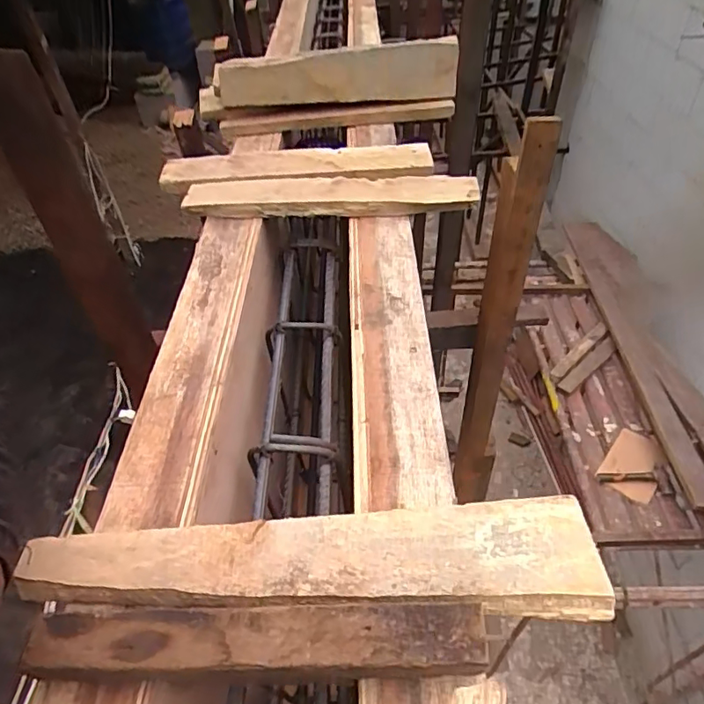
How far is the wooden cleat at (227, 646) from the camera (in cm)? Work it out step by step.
Edges: (25, 649), (485, 638)
Actual size ~ 24.6 cm
Apparent size = sqrt((485 - 25)**2 + (649 - 638)**2) = 460 px
Focal length ~ 520 px
Depth = focal length * actual size / apparent size = 520 * 24.6 / 460 = 27.8 cm
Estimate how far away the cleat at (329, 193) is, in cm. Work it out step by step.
Edges: (182, 201), (478, 193)
Actual size ~ 35.1 cm
Apparent size = sqrt((478 - 182)**2 + (201 - 193)**2) = 296 px
Depth = focal length * actual size / apparent size = 520 * 35.1 / 296 = 61.7 cm
